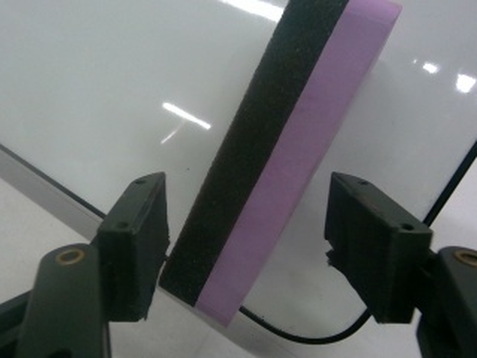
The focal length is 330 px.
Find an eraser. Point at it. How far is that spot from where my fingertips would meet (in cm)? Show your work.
Where the fingertips would meet: pixel (244, 197), depth: about 11.2 cm
Eraser: pixel (289, 140), depth: about 9.3 cm
Ahead = object depth - fingertip depth = 9.3 - 11.2 = -1.9 cm
Right of the fingertips: about 1.2 cm
Down from the fingertips: about -1.7 cm
Distance = sqrt(ahead^2 + right^2 + down^2) = sqrt((-1.9)^2 + 1.2^2 + (-1.7)^2) = 2.8 cm
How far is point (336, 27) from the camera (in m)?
0.086
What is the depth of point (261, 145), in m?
0.095
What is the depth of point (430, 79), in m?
0.120
